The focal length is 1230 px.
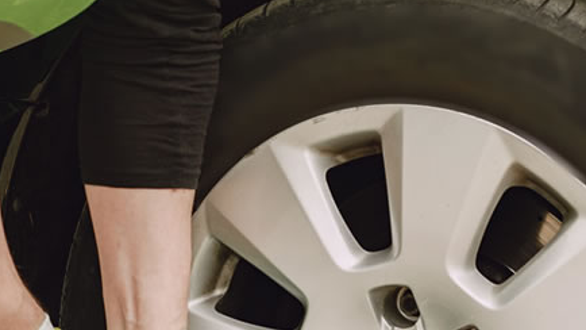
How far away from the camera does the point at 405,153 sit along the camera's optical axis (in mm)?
1226

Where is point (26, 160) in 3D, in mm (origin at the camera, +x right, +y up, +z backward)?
(-305, 6, -1424)

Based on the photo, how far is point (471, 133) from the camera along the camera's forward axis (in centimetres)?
119

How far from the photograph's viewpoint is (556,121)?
3.77 ft

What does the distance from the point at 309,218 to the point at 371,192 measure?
0.32ft

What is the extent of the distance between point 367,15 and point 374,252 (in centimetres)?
26

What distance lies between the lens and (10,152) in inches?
56.4

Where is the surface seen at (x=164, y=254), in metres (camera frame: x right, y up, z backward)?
(-0.14, -0.10, -1.32)

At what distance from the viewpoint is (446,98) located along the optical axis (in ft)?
3.95

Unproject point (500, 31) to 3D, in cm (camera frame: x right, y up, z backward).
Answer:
(20, 13, -117)

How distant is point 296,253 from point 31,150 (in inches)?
13.4

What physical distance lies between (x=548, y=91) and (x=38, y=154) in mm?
599

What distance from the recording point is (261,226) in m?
1.33

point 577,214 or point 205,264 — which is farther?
point 205,264

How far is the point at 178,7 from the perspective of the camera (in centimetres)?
128

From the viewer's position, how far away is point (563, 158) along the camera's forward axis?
1152 mm

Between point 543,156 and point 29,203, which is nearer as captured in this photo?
point 543,156

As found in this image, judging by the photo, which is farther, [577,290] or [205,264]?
[205,264]

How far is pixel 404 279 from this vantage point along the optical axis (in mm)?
1232

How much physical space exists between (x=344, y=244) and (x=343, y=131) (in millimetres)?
119

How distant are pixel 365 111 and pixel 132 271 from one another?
0.31m
